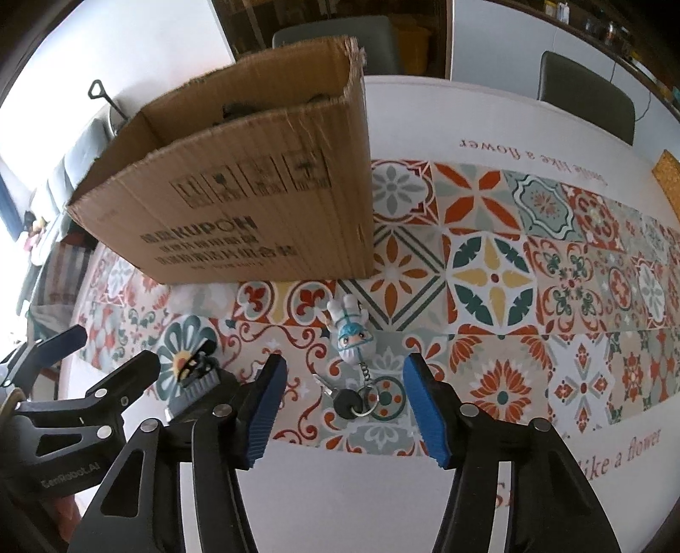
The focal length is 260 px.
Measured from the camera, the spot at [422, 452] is 6.1 inches away.
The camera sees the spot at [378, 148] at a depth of 11.1 inches.
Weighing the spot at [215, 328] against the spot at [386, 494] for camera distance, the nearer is the spot at [386, 494].
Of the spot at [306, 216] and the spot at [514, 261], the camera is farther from the spot at [514, 261].
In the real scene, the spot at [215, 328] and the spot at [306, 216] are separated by 5.7 inches, point to point.
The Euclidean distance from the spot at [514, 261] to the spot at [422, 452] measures 7.0 inches.
